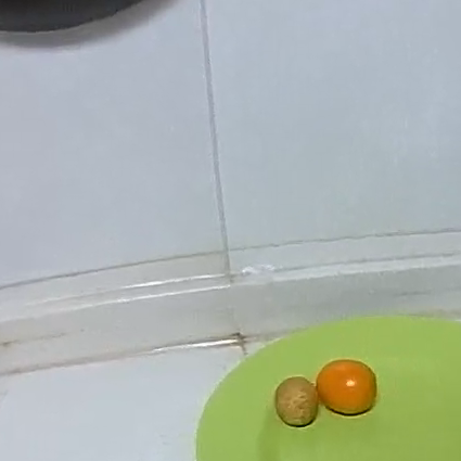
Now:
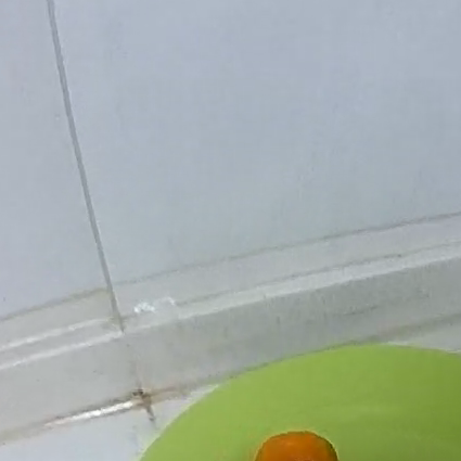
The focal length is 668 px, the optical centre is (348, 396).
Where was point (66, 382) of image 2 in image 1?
[182, 318]
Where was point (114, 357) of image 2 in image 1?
[218, 302]
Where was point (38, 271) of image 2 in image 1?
[173, 231]
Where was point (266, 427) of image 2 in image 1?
[329, 363]
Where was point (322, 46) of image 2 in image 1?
[398, 89]
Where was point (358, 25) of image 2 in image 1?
[425, 76]
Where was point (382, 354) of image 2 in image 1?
[424, 323]
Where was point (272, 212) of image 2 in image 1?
[353, 209]
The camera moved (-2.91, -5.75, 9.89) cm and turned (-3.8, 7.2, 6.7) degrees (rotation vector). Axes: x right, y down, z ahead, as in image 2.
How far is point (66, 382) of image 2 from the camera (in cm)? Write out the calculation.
Match in image 1: (182, 318)
Lens distortion: too large to triangulate
Depth ≈ 32.4 cm
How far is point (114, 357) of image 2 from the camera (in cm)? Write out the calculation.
Match in image 1: (218, 302)
Lens distortion: too large to triangulate
Depth ≈ 32.5 cm
